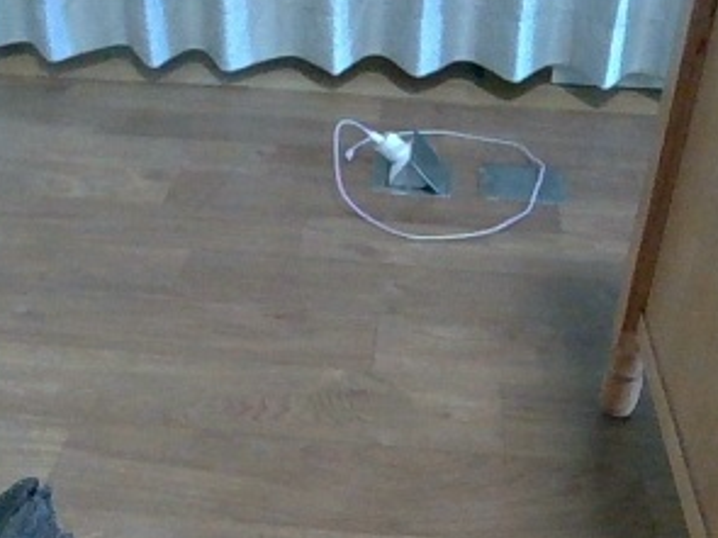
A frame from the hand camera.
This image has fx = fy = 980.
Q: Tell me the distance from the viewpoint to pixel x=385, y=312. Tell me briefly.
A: I'd say 45.2 in.
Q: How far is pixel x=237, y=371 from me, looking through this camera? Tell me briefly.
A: 40.8 in or so.
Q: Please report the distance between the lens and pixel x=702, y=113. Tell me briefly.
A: I'd say 29.3 in.
